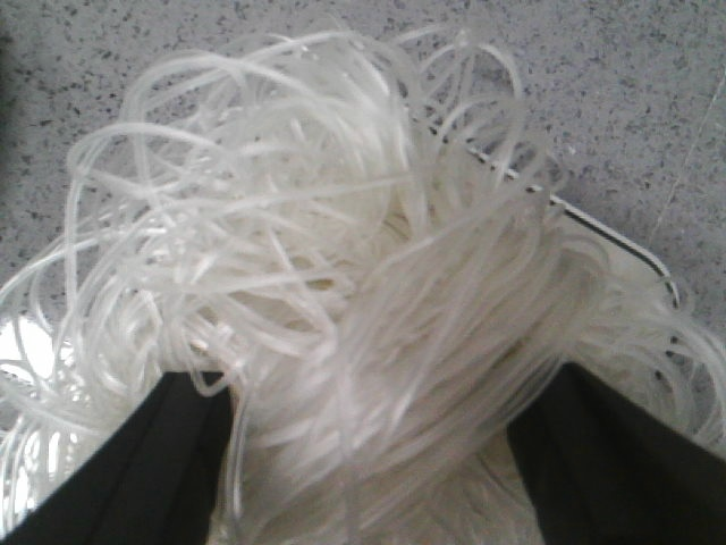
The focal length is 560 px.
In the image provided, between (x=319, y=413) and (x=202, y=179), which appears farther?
(x=202, y=179)

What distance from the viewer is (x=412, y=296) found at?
9.8 centimetres

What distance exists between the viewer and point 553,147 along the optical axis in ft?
0.661

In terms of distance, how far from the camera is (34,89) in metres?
0.190

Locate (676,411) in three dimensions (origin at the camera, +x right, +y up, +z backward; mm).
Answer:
(103, -50, -184)

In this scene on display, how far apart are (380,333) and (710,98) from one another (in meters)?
0.187

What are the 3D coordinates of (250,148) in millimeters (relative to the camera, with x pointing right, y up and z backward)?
(-24, 24, -121)

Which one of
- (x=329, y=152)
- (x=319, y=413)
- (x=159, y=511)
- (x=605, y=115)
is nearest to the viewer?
(x=159, y=511)

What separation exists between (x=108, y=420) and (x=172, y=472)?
53 millimetres

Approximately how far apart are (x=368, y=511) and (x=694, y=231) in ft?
0.564

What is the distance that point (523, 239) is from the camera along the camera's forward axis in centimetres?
10.4

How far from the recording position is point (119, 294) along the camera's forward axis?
0.117 metres

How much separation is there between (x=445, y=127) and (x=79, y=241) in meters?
0.127

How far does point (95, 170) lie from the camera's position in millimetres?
189

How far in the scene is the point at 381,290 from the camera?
0.098 m

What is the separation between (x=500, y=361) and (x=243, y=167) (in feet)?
0.221

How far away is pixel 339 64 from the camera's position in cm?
12.9

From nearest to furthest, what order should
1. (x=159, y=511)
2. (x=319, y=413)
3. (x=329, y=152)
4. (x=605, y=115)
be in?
(x=159, y=511)
(x=319, y=413)
(x=329, y=152)
(x=605, y=115)

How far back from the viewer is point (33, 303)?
0.590 ft

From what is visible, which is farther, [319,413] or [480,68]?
[480,68]

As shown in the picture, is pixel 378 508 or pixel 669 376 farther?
pixel 669 376

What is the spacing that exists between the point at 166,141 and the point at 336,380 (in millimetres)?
126

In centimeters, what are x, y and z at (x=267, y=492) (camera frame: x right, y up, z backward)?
(-1.6, -4.0, -9.6)
